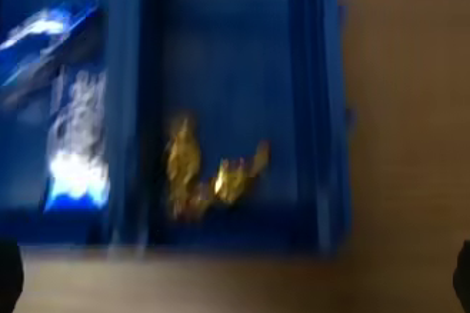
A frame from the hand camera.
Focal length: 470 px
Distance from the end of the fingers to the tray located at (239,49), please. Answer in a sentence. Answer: Measured at the fingertips, my distance to the tray located at (239,49) is 19.6 cm.
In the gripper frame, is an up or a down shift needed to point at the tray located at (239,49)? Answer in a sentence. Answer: To aim directly at the tray located at (239,49), the end effector must shift, in its own frame, down.
